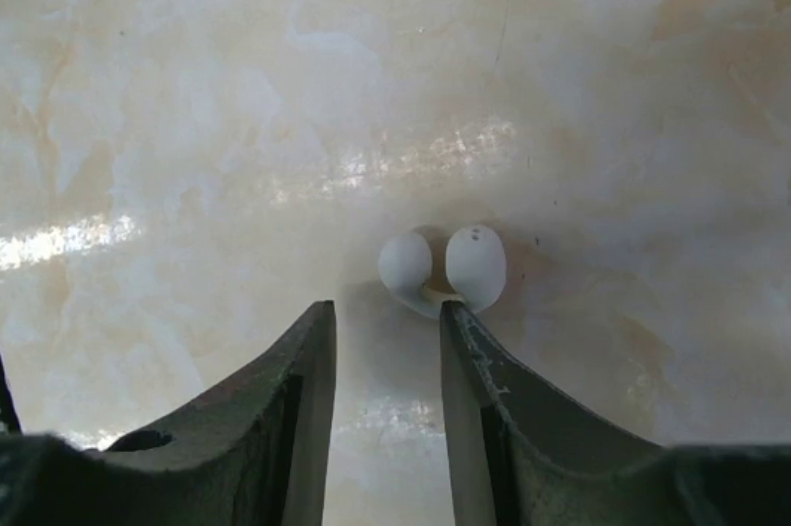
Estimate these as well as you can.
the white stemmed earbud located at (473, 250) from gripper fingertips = 25 mm
